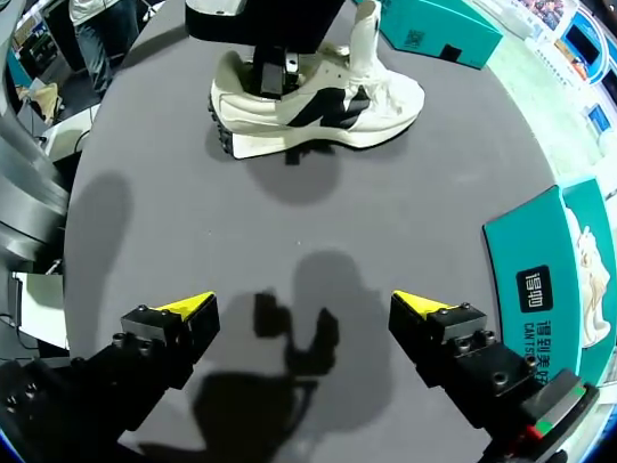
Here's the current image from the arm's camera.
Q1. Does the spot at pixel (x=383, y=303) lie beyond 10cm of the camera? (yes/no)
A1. yes

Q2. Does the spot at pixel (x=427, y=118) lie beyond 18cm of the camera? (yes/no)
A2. yes

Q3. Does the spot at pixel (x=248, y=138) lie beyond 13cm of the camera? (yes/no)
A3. yes

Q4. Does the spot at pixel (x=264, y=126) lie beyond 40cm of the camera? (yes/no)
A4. no

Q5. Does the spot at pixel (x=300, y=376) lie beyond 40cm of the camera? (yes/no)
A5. no

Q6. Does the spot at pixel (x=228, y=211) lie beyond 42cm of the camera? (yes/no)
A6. no

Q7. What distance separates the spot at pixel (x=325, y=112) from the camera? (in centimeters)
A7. 23.7cm

